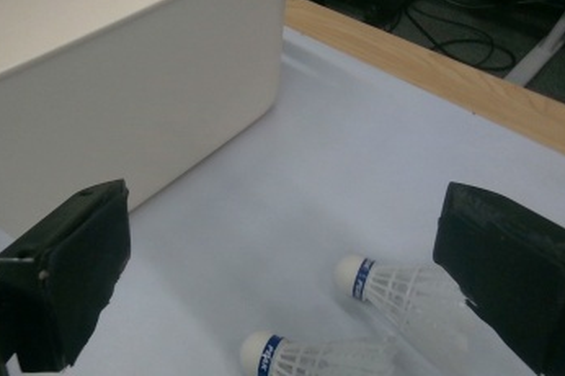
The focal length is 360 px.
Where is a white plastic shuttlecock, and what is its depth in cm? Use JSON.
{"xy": [273, 357], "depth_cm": 18.5}
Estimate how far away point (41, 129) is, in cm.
17.1
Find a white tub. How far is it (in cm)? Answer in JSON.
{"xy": [79, 85], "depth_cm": 17.1}
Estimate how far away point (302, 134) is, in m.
0.315
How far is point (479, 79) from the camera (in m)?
0.381
